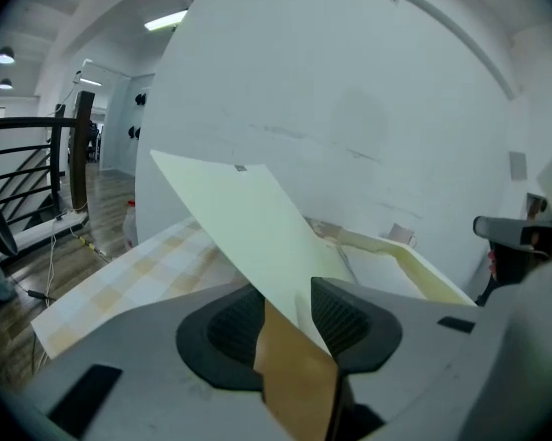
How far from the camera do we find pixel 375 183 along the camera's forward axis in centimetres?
49.8

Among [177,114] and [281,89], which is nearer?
[281,89]

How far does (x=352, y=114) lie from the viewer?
0.425m

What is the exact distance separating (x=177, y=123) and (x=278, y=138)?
1.460 feet

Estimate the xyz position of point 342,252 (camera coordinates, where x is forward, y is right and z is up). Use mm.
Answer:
(353, 164, -82)

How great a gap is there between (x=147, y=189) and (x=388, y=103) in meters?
1.136

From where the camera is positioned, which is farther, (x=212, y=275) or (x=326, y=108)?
(x=326, y=108)

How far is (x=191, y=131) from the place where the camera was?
0.511 metres

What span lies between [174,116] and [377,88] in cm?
83.1

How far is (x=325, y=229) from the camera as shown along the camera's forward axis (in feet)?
1.639

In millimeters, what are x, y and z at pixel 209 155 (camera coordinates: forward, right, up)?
(536, -264, 252)

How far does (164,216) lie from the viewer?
0.659 meters

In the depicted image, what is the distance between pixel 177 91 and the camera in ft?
1.488

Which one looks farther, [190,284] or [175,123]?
[175,123]

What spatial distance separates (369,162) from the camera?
0.475 meters

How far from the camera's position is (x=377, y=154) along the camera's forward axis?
0.461m

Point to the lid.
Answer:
(251, 234)

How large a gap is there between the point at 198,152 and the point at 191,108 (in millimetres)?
193
